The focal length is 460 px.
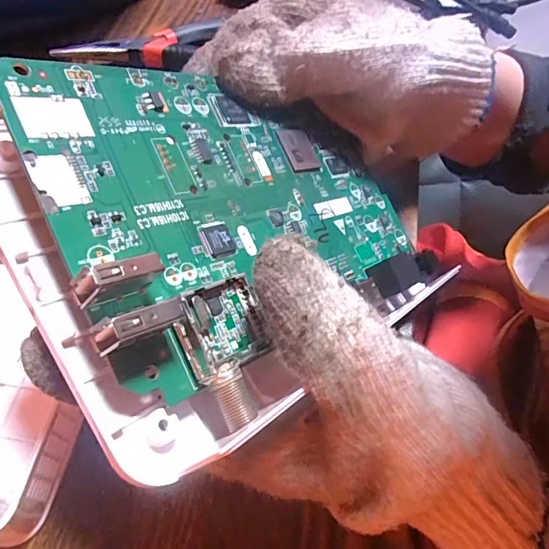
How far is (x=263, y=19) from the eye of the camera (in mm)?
195

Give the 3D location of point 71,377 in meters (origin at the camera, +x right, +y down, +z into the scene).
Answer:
(-0.053, 0.027, 0.119)

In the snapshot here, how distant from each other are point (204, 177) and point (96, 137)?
0.037 meters

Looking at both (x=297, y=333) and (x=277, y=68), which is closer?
(x=297, y=333)

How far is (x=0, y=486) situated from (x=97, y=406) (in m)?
0.095

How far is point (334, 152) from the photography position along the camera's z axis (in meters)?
0.219

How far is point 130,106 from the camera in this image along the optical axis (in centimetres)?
15.0

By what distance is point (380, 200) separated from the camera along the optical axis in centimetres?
22.8

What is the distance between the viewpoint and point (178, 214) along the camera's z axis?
146 mm

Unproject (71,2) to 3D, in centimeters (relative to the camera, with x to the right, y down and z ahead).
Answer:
(-15.3, -20.6, 34.4)

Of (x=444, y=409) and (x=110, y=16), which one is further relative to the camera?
(x=110, y=16)

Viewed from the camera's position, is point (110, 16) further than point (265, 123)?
Yes

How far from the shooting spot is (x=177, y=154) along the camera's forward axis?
155mm

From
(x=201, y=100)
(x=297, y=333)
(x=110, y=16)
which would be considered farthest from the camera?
(x=110, y=16)

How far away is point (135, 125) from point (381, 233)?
0.123 metres

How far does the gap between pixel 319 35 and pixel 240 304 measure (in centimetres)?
11.7

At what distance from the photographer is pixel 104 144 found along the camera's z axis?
137 mm

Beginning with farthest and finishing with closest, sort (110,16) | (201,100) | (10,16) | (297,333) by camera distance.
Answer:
(110,16) → (10,16) → (201,100) → (297,333)

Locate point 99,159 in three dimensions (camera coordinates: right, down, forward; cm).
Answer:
(-5.1, -3.4, 13.4)

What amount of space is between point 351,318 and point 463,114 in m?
0.159

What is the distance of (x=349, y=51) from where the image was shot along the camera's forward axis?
0.187 m

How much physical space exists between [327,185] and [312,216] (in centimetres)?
2.3

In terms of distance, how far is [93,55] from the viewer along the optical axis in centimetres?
32.7
